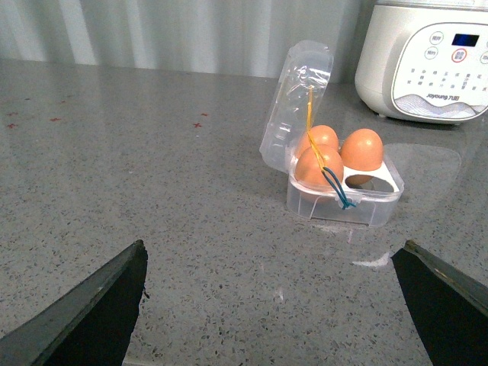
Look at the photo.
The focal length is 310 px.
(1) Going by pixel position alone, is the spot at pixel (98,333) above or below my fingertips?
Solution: Below.
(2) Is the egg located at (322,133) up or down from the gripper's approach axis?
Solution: down
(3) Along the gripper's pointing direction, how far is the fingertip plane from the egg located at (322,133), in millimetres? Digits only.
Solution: 202
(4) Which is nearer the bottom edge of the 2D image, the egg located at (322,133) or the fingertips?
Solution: The fingertips.
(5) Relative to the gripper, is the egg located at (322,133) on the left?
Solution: Nope.
